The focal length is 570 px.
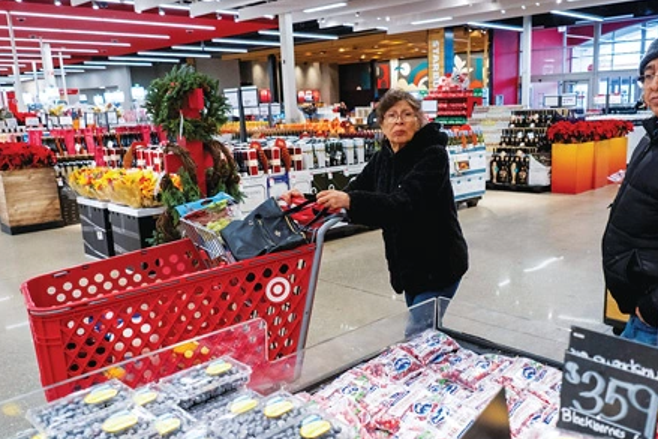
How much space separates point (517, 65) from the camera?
2386cm

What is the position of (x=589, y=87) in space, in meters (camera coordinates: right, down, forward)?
(11.04, -5.58, 23.57)

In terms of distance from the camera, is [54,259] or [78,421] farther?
[54,259]

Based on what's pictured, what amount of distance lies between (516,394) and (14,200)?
8.38 meters

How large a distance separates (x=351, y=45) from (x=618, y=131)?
1471 cm

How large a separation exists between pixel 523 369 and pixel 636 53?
24.8 metres

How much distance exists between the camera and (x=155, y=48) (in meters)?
24.4

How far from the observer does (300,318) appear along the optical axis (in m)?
2.45

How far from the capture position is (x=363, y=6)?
47.2ft

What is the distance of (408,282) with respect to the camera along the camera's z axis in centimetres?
252

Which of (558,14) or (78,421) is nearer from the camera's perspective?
(78,421)

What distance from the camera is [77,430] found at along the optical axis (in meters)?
1.35

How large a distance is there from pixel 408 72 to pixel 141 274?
25728 millimetres

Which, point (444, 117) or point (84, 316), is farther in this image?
point (444, 117)

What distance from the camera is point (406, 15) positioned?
53.7 ft

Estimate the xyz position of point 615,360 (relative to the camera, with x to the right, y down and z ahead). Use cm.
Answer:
(56, 28, 108)

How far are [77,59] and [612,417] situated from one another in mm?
30950

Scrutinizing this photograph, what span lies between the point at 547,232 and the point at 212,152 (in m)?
4.95

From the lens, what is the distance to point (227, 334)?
71.4 inches

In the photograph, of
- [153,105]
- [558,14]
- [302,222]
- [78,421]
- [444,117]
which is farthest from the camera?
[558,14]

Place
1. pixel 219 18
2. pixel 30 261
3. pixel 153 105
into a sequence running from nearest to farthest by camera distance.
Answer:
pixel 153 105, pixel 30 261, pixel 219 18

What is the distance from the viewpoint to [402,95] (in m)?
2.47

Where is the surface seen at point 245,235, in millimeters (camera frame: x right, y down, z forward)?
(-332, 67, 2314)
